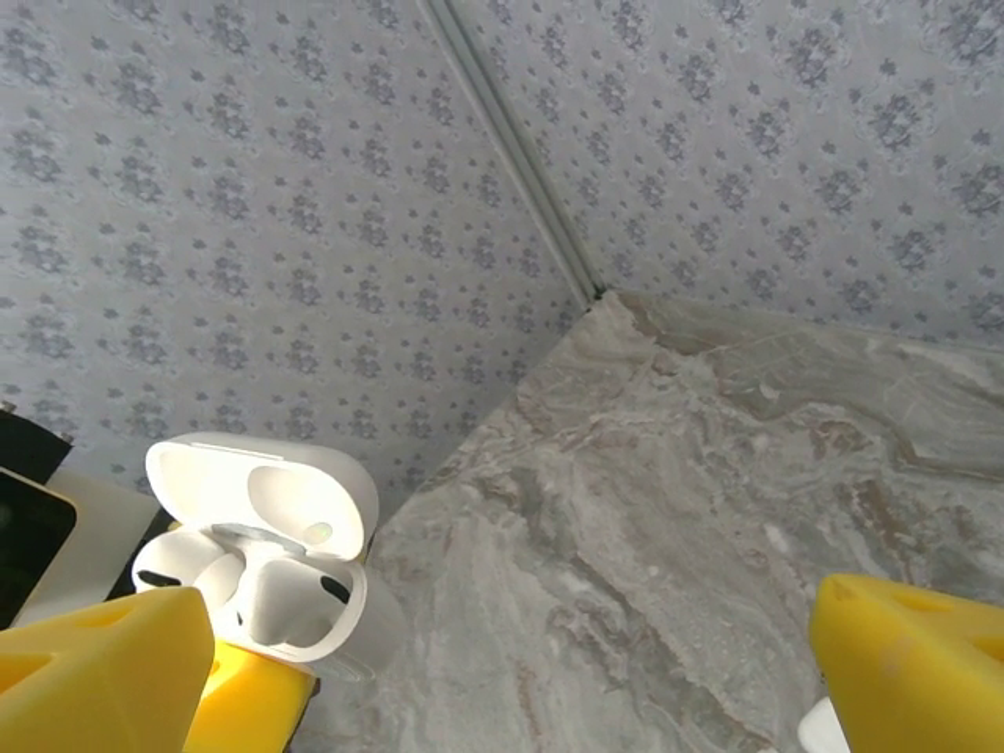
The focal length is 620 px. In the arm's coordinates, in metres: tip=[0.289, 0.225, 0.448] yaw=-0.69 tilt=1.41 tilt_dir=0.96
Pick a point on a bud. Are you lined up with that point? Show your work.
Bud: at (176, 568)
Where the gripper would land if it went straight down: below the image
Gap right in the image ≈ -0.069 m
Gap up in the image ≈ 0.022 m
Image right, in the arm's axes = (cos(yaw), sin(yaw)) = (cos(-0.69), sin(-0.69)) = (0.771, -0.637)
Image up, in the arm's axes = (-sin(yaw), cos(yaw)) = (0.637, 0.771)
Move = gap right × image right + gap up × image up = -0.069 × (0.771, -0.637) + 0.022 × (0.637, 0.771) = (-0.039, 0.061) m
Goal = tip + move = (0.289, 0.225) + (-0.039, 0.061) = (0.250, 0.286) m
Distance to move = √((-0.039)² + 0.061²) = 0.072 m
Lined up (within 0.02 m)? 0.072 ≥ 0.02, so no
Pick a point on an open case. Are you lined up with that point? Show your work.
Open case: at (267, 589)
Where the gripper would land if it went straight down: below the image
Gap right in the image ≈ -0.048 m
Gap up in the image ≈ 0.015 m
Image right, in the arm's axes = (cos(yaw), sin(yaw)) = (cos(-0.69), sin(-0.69)) = (0.771, -0.637)
Image up, in the arm's axes = (-sin(yaw), cos(yaw)) = (0.637, 0.771)
Move = gap right × image right + gap up × image up = -0.048 × (0.771, -0.637) + 0.015 × (0.637, 0.771) = (-0.027, 0.042) m
Goal = tip + move = (0.289, 0.225) + (-0.027, 0.042) = (0.262, 0.267) m
Distance to move = √((-0.027)² + 0.042²) = 0.050 m
Lined up (within 0.02 m)? 0.050 ≥ 0.02, so no
